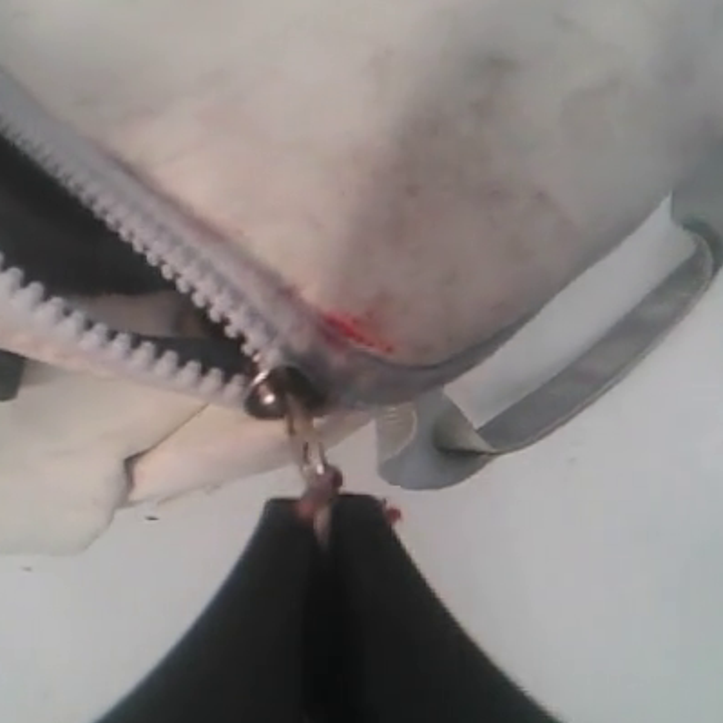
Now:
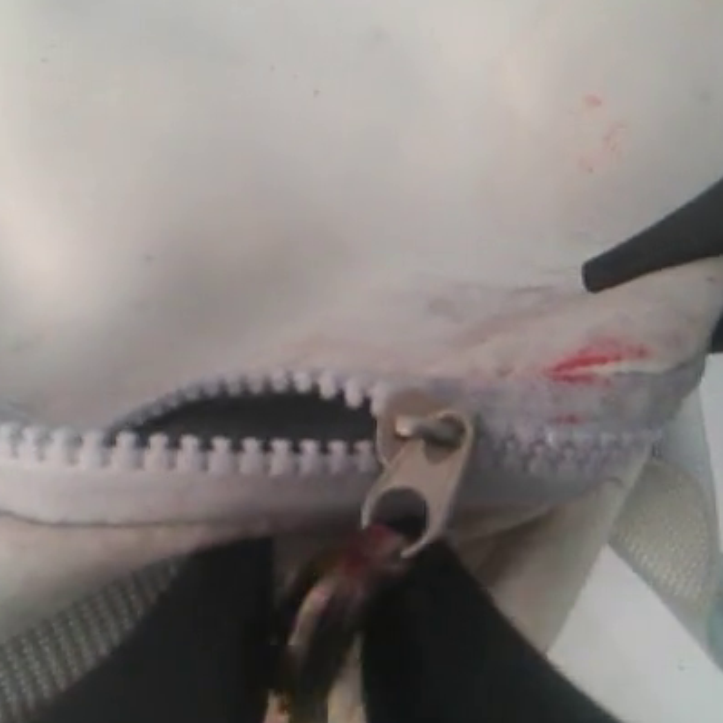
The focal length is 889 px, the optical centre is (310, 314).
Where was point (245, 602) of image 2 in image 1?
on the gripper
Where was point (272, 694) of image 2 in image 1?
moved
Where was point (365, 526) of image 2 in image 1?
moved
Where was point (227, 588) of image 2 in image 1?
on the gripper
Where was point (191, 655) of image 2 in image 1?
on the gripper
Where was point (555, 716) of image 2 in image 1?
on the gripper
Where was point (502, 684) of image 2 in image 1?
on the gripper
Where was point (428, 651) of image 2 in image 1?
on the gripper
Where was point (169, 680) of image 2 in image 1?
on the gripper
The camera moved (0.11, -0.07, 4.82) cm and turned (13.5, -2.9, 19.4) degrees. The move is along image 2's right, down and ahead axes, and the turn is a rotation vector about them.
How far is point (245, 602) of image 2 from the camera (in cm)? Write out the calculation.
Same point in image 1: it moves with the camera, so can't triangulate
Depth by eye ≈ 8.7 cm
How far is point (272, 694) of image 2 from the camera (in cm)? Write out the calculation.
Same point in image 1: it moved, so can't triangulate
Depth by eye ≈ 9.4 cm
